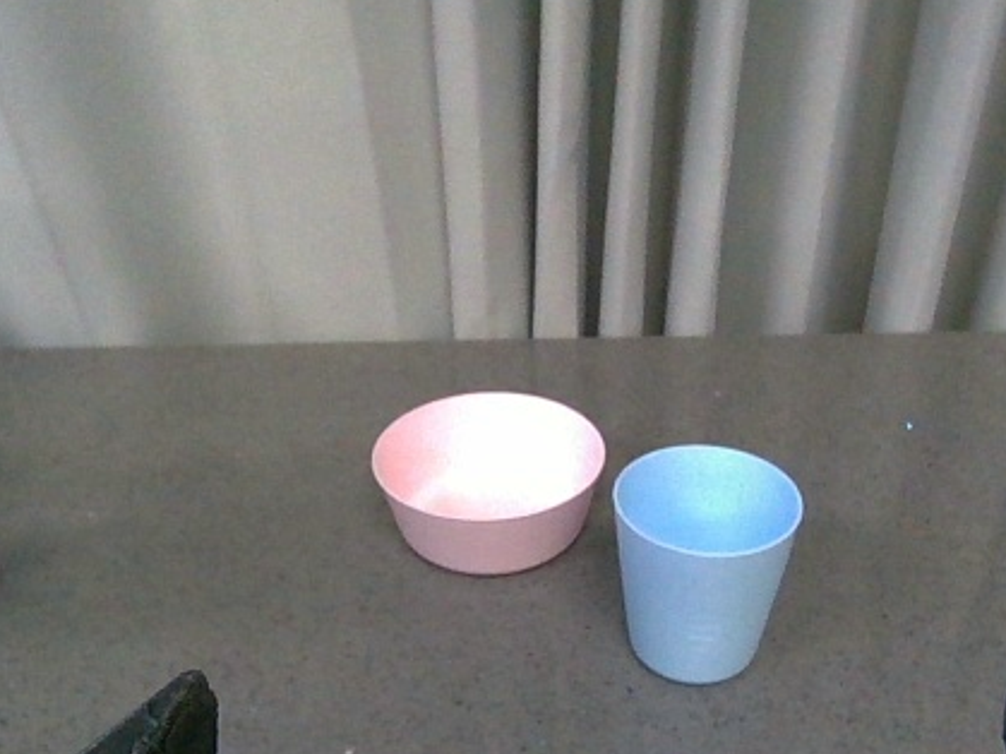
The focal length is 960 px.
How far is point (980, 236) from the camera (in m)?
0.703
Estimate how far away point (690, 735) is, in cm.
39.9
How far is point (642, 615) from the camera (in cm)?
41.6
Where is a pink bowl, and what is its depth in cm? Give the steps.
Pixel: (488, 474)
Endpoints: (380, 482), (594, 482)
Span in pixels = 594 − 380 = 214 px
Actual span ≈ 11.3 cm
Distance = focal length × actual span / span in pixels = 960 × 11.3 / 214 = 50.7 cm
